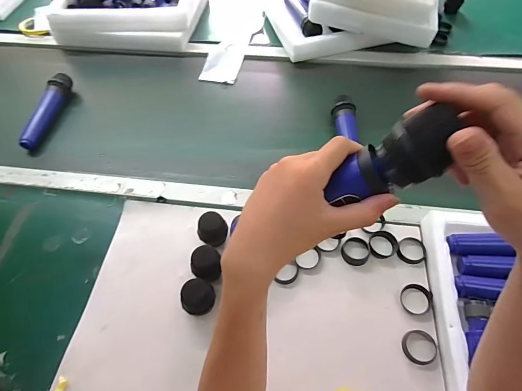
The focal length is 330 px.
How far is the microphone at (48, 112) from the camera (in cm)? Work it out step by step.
Edge pixels: (66, 74), (28, 151)
Physical size parallel to the image plane ≈ 18.7 cm
Size in the image = √((66 − 28)² + (151 − 74)²) = 86 px
Distance from the camera = focal length × physical size / size in the image = 330 × 18.7 / 86 = 71.8 cm
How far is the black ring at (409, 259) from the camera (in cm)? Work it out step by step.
Edge pixels: (396, 251), (426, 251)
Physical size parallel to the image plane ≈ 4.8 cm
Size in the image = 426 − 396 = 30 px
Distance from the camera = focal length × physical size / size in the image = 330 × 4.8 / 30 = 52.8 cm
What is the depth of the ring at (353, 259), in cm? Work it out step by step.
Edge pixels: (340, 251), (370, 251)
Physical size parallel to the image plane ≈ 4.7 cm
Size in the image = 370 − 340 = 30 px
Distance from the camera = focal length × physical size / size in the image = 330 × 4.7 / 30 = 51.7 cm
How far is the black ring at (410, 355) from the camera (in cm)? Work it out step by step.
Edge pixels: (401, 348), (437, 348)
Physical size parallel to the image plane ≈ 4.9 cm
Size in the image = 437 − 401 = 36 px
Distance from the camera = focal length × physical size / size in the image = 330 × 4.9 / 36 = 44.9 cm
